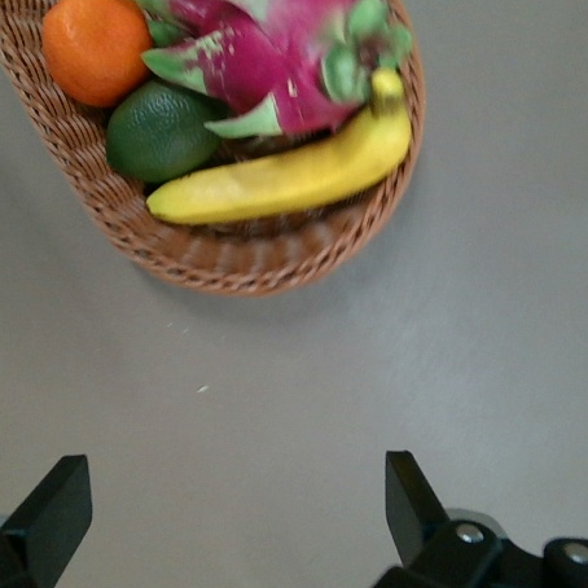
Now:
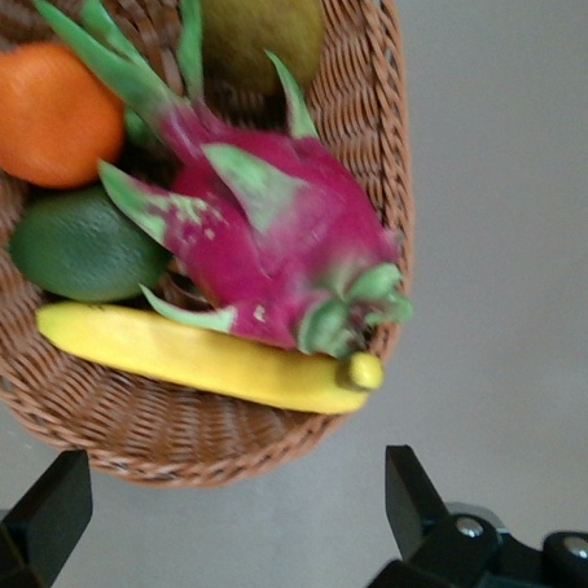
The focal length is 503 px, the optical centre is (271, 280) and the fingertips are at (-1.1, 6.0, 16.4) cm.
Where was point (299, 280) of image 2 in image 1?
[307, 41]
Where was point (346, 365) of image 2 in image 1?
[372, 92]
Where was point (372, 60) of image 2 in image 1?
out of view
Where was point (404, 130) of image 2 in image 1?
out of view
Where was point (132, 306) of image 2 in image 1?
[211, 166]
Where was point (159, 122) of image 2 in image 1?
[168, 5]
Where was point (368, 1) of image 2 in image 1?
out of view
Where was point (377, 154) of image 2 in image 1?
out of view
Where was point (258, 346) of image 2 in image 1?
[313, 142]
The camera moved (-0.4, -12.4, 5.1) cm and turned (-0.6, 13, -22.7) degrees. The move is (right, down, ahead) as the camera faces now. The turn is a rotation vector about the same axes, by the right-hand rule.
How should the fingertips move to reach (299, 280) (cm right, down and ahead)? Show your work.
Same point in image 1: (307, 41)
Lens distortion: small
Without the rotation = (307, 41) rotated by (0.6, -13, 22.7) degrees = (286, 47)
Shift in y = 47 - 280 = -233 px
Pixels from centre = 47 - 280 = -233 px
Depth = (focal length * move down - pixels from centre * move ahead) / shift = (503 * (-12.4) - (-233) * 5.1) / (-233) = (-6237.2 - (-1188.3)) / (-233) = -5048.9 / (-233) = 21.7 cm
Right of the camera = (x - centre x) * depth / focal length = (299 - 271) * 21.7 / 503 = 1.2 cm
Down from the camera = (y - centre y) * depth / focal length = (280 - 280) * 21.7 / 503 = 0.0 cm
From the fingertips = (right, down, depth) - fingertips = (1.2, 0.0, 21.7) - (-1.1, 6.0, 16.4) = (2.3, -6.0, 5.3) cm
If I closed now, would that point be between the fingertips? no
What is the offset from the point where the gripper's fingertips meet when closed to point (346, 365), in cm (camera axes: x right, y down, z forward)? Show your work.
Same point in image 1: (372, 92)
Lens distortion: small
Without the rotation = (372, 92) rotated by (0.6, -13, 22.7) degrees = (323, 123)
Shift in y = 123 - 365 = -242 px
Pixels from centre = 123 - 280 = -157 px
Depth = (focal length * move down - pixels from centre * move ahead) / shift = (503 * (-12.4) - (-157) * 5.1) / (-242) = (-6237.2 - (-800.7)) / (-242) = -5436.5 / (-242) = 22.5 cm
Right of the camera = (x - centre x) * depth / focal length = (346 - 271) * 22.5 / 503 = 3.4 cm
Down from the camera = (y - centre y) * depth / focal length = (365 - 280) * 22.5 / 503 = 3.8 cm
From the fingertips = (right, down, depth) - fingertips = (3.4, 3.8, 22.5) - (-1.1, 6.0, 16.4) = (4.5, -2.2, 6.1) cm
If I closed now, would that point be between the fingertips? no
